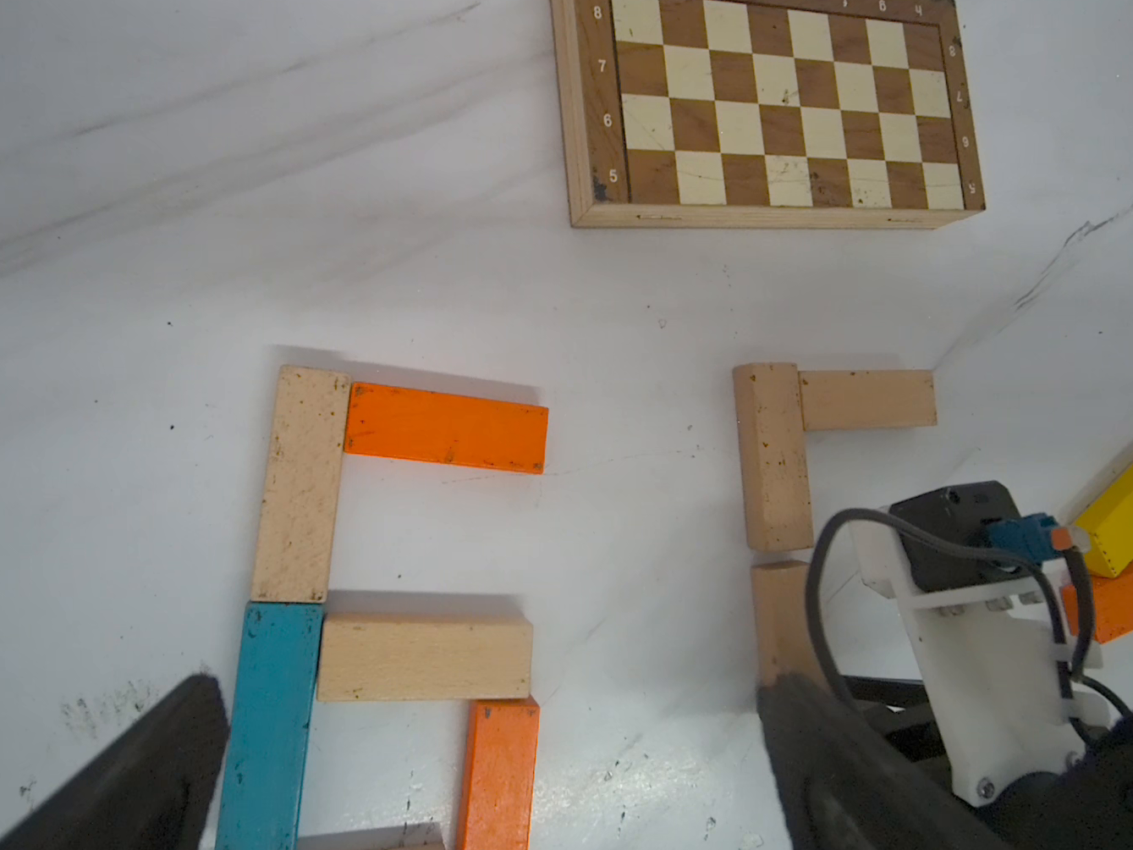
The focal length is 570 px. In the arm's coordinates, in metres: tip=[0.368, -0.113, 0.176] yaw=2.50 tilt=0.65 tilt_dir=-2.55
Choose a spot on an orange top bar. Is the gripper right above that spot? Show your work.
Orange top bar: at (444, 427)
Going straight down, the gripper lands at: (410, 562)
Error right in the picture ≈ 0.013 m
Error up in the picture ≈ 0.055 m
Picture right, in the arm's axes = (cos(yaw), sin(yaw)) = (cos(2.50), sin(2.50)) = (-0.801, 0.598)
Picture up, in the arm's axes = (-sin(yaw), cos(yaw)) = (-0.598, -0.801)
Move = error right × picture right + error up × picture up = 0.013 × (-0.801, 0.598) + 0.055 × (-0.598, -0.801) = (-0.043, -0.036) m
Target = tip + move = (0.368, -0.113) + (-0.043, -0.036) = (0.325, -0.149) m
Length of the move = √((-0.043)² + (-0.036)²) = 0.056 m
Lined up (within 0.02 m)? 0.056 ≥ 0.02, so no
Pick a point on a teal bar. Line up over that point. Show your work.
Teal bar: at (271, 728)
Going straight down, the gripper lands at: (410, 562)
Error right in the picture ≈ -0.054 m
Error up in the picture ≈ -0.055 m
Picture right, in the arm's axes = (cos(yaw), sin(yaw)) = (cos(2.50), sin(2.50)) = (-0.801, 0.598)
Picture up, in the arm's axes = (-sin(yaw), cos(yaw)) = (-0.598, -0.801)
Move = error right × picture right + error up × picture up = -0.054 × (-0.801, 0.598) + (-0.055) × (-0.598, -0.801) = (0.076, 0.012) m
Target = tip + move = (0.368, -0.113) + (0.076, 0.012) = (0.444, -0.101) m
Length of the move = √(0.076² + 0.012²) = 0.077 m
Lined up before the move (within 0.02 m)? 0.077 ≥ 0.02, so no
